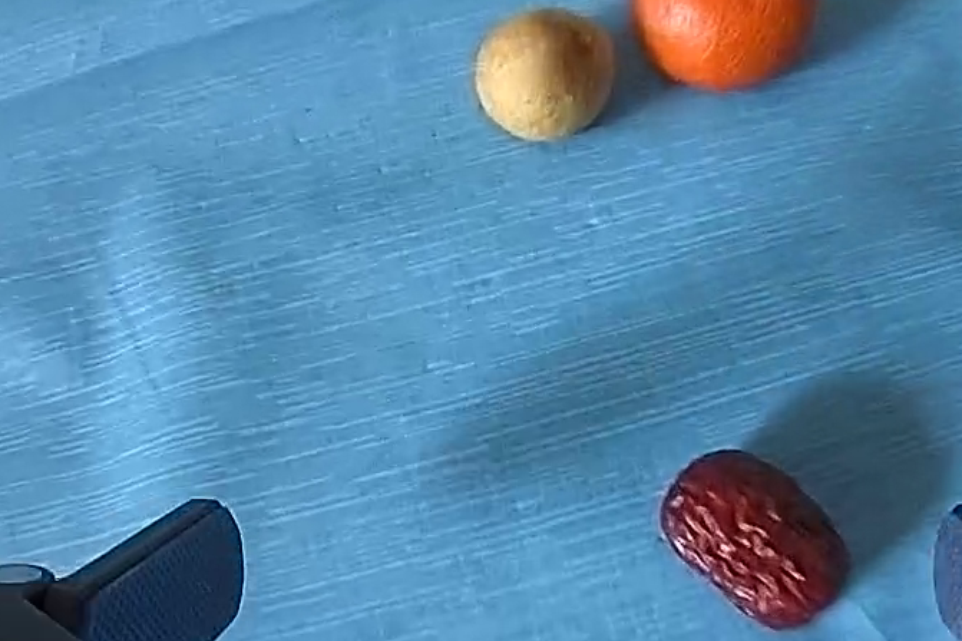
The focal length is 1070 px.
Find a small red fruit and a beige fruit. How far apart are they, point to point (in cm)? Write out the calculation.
Small red fruit: pixel (734, 515), depth ~ 15.8 cm
Beige fruit: pixel (542, 69), depth ~ 19.4 cm
Gap in the image plane ~ 8.0 cm
Depth gap = 19.4 - 15.8 = 3.6 cm
Distance = sqrt(gap in the image plane**2 + depth gap**2) = sqrt(8.0**2 + 3.6**2) = 8.8 cm
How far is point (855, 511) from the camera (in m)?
0.17
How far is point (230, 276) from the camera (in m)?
0.19
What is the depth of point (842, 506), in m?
0.17
